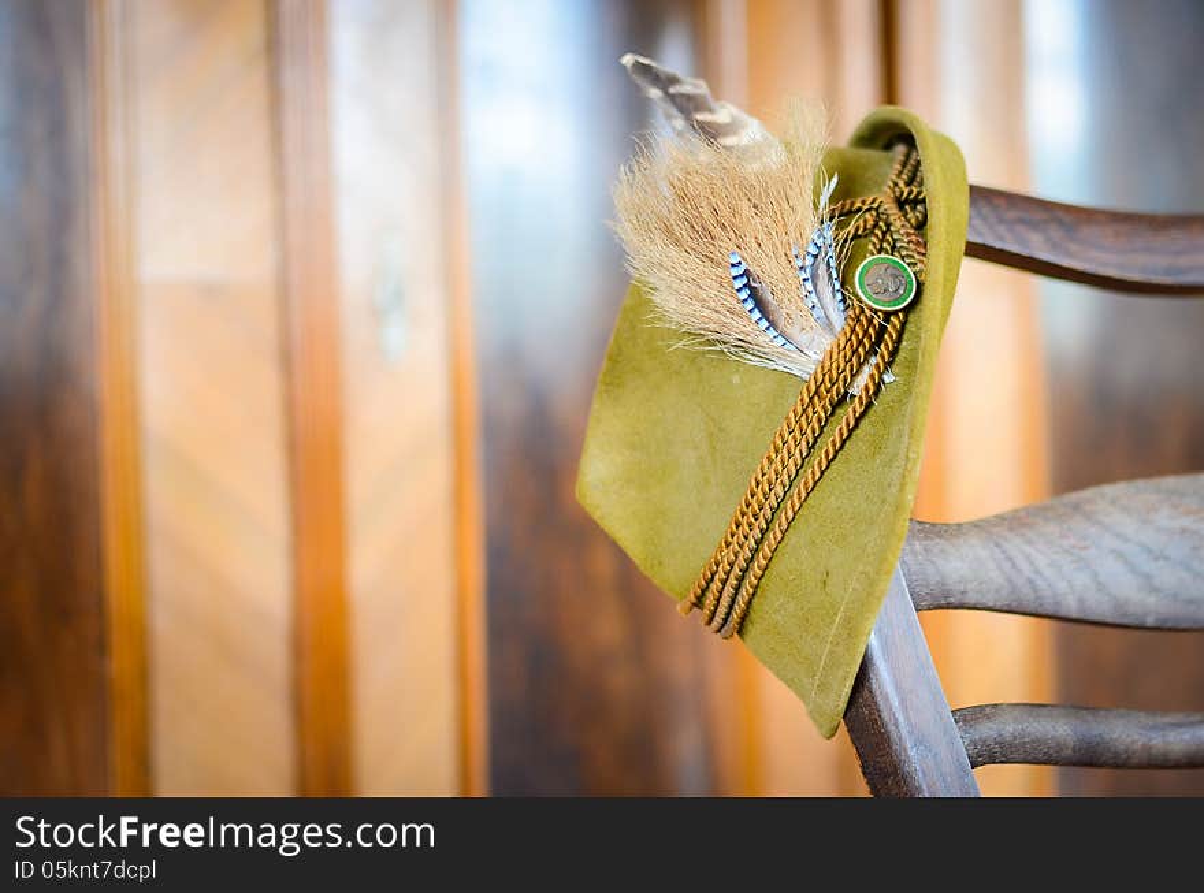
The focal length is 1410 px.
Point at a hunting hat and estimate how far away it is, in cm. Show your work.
Position in the image: (775, 374)
Endpoints: (786, 138), (824, 735)
Apparent span = sqrt((824 - 786)**2 + (735 - 138)**2) = 598 px
Physical span ~ 24.5 cm
Distance = focal length * physical span / apparent span = 1410 * 24.5 / 598 = 57.8 cm
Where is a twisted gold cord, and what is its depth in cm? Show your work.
Position in the image: (816, 408)
Endpoints: (713, 629), (918, 157)
Apparent span = sqrt((918 - 713)**2 + (629 - 157)**2) = 515 px
Physical span ~ 21.0 cm
Distance = focal length * physical span / apparent span = 1410 * 21.0 / 515 = 57.5 cm
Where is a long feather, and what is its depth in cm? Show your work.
Position in the image: (732, 226)
Endpoints: (642, 56), (801, 376)
Apparent span = sqrt((801 - 642)**2 + (376 - 56)**2) = 357 px
Physical span ~ 14.7 cm
Distance = focal length * physical span / apparent span = 1410 * 14.7 / 357 = 58.1 cm
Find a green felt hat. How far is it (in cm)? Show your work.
Position in the image: (731, 424)
Endpoints: (742, 637), (906, 112)
Apparent span = sqrt((906 - 742)**2 + (637 - 112)**2) = 550 px
Physical span ~ 23.3 cm
Distance = focal length * physical span / apparent span = 1410 * 23.3 / 550 = 59.7 cm
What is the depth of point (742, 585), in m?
0.591
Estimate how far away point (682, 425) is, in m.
0.640
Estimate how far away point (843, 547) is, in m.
0.551
